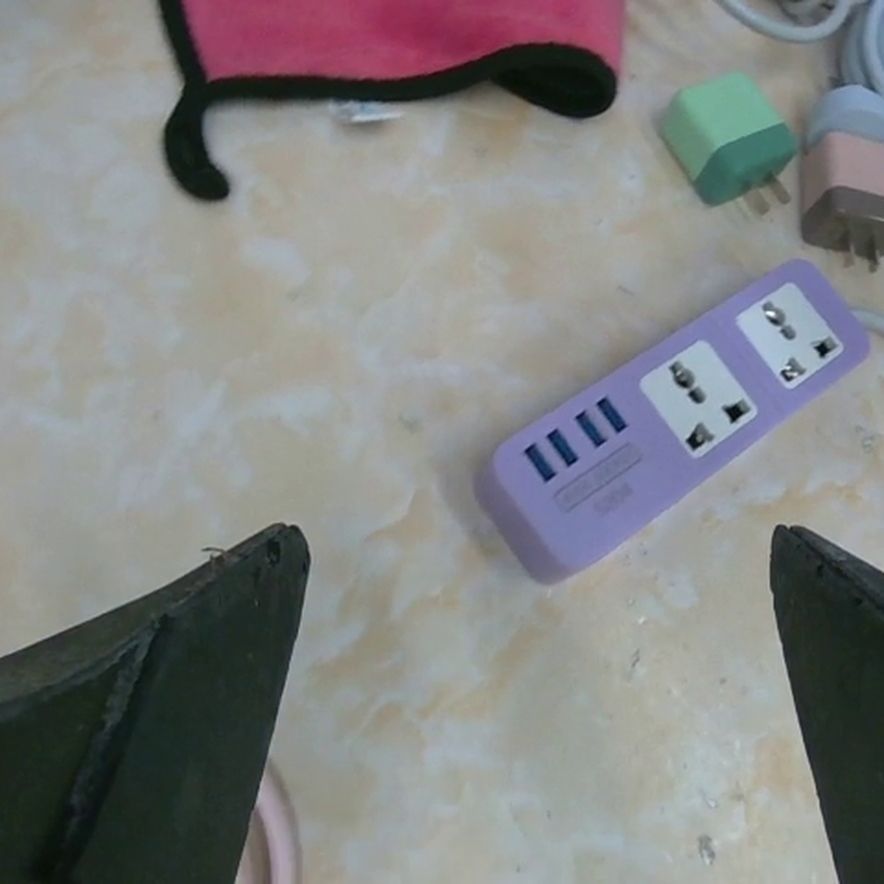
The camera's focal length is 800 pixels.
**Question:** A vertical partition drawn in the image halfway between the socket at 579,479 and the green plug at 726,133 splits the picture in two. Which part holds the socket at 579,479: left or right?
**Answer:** Left.

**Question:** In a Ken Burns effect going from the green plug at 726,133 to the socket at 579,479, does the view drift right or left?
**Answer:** Left.

